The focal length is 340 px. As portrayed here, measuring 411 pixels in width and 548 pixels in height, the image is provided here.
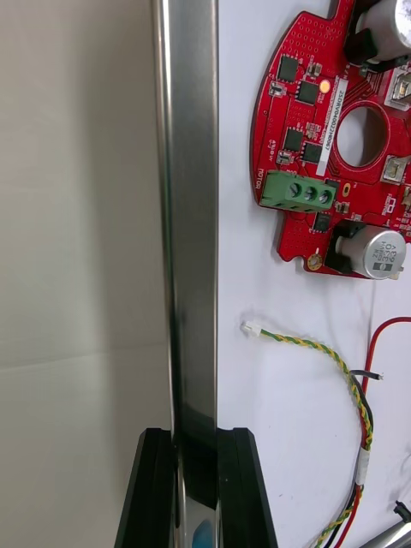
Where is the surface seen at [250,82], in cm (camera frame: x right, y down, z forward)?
(2.3, -8.3, 14.5)

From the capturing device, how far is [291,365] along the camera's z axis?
0.203m

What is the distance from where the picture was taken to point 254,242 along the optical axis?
170 millimetres

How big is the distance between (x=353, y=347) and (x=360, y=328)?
0.044 feet

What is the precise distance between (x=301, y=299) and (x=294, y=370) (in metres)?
0.047

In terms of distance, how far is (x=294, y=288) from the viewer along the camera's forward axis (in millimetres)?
186

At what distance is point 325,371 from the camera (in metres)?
0.214

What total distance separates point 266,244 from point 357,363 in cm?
11.2

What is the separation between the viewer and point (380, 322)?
0.703 ft

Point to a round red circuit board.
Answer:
(334, 154)

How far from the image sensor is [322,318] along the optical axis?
199 mm

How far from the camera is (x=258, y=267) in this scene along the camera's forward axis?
0.175 m

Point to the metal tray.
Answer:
(190, 213)

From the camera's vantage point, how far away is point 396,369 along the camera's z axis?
0.233 meters

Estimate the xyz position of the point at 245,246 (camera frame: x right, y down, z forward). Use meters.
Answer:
(0.023, -0.014, 0.169)
